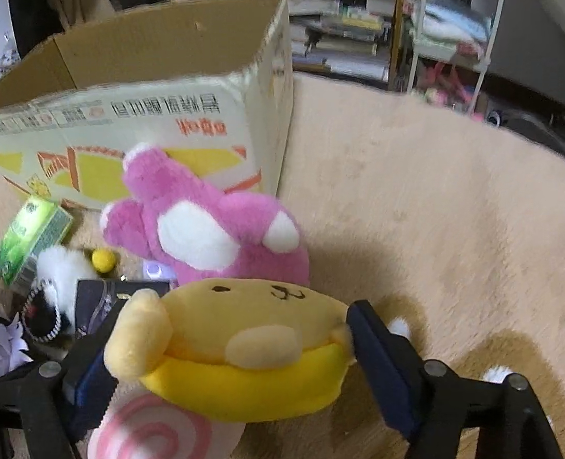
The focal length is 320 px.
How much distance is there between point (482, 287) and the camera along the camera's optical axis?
185mm

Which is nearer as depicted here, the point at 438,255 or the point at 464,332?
the point at 464,332

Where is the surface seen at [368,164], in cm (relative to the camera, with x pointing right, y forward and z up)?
(7.0, 24.5, 5.1)

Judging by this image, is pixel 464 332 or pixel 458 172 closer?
pixel 464 332

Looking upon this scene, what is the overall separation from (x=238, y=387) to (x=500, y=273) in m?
0.20

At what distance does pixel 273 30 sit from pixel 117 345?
0.16 meters

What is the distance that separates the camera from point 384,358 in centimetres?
8.3

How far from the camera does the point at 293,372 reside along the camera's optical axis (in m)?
0.09

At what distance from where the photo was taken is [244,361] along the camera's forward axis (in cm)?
8.4

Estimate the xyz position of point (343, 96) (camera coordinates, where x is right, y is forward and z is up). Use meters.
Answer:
(0.064, 0.297, 0.131)

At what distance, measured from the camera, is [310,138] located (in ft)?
0.86

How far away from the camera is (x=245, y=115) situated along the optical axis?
0.446ft

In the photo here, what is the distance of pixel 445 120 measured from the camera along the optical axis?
0.903 ft

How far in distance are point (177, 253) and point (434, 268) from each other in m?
0.16

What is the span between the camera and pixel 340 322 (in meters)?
0.11

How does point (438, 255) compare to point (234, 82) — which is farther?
point (438, 255)

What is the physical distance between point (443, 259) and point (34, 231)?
29.1 cm

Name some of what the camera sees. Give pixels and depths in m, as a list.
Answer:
- pink swirl roll cushion [150,449]: 0.103 m
- yellow dog plush [244,320]: 0.095 m
- open cardboard box [140,113]: 0.138 m
- tan rug [476,212]: 0.215 m
